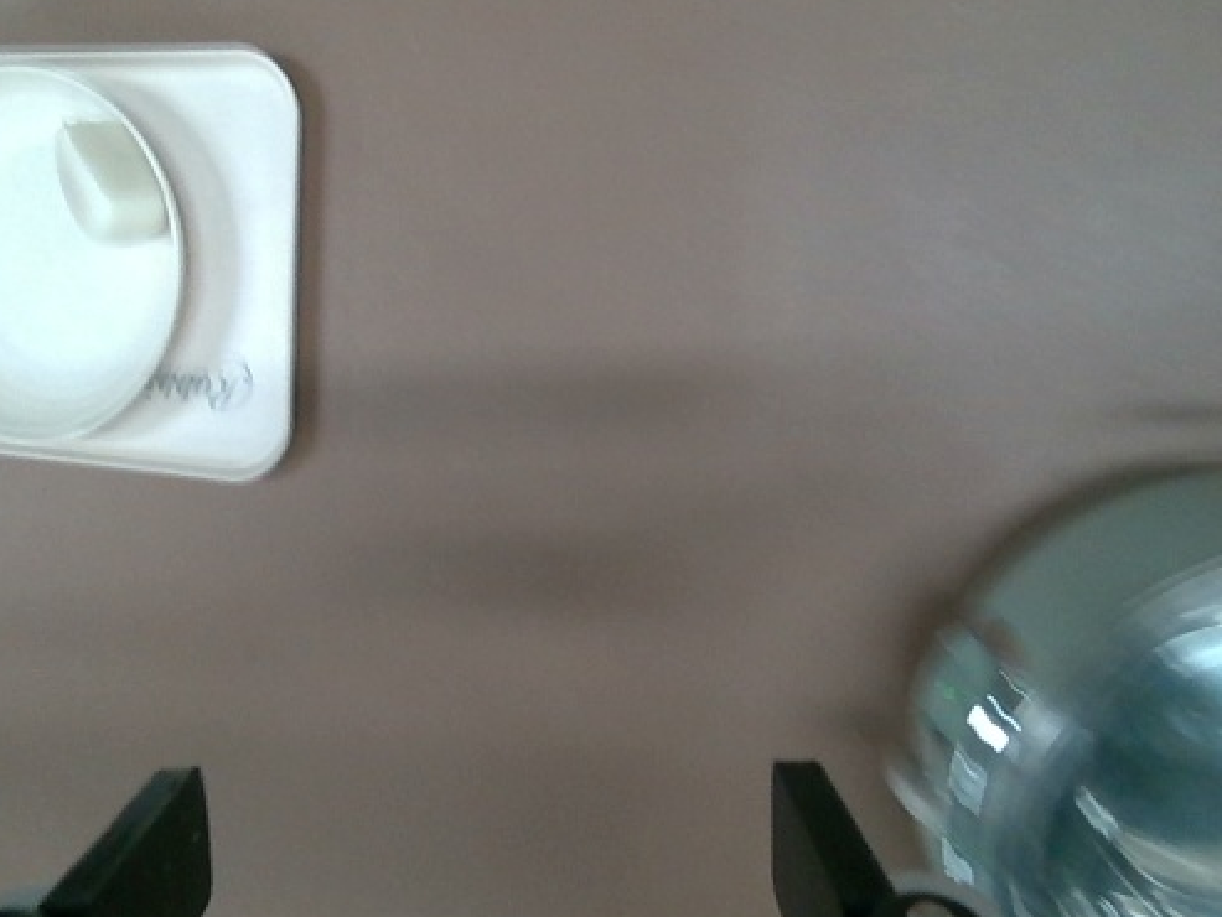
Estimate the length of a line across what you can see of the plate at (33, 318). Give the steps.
True size ~ 20.2 cm
Opposite edges: (29, 68), (29, 437)
Size in pixels = 437 - 68 = 369 px
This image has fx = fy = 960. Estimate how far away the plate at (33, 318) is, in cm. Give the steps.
Distance = focal length * true size / size in pixels = 960 * 20.2 / 369 = 52.6 cm
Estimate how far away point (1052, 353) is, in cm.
40.5
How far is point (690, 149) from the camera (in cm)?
43.6
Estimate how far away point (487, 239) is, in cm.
46.6
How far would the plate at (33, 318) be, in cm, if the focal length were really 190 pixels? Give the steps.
Distance = focal length * true size / size in pixels = 190 * 20.2 / 369 = 10.4 cm
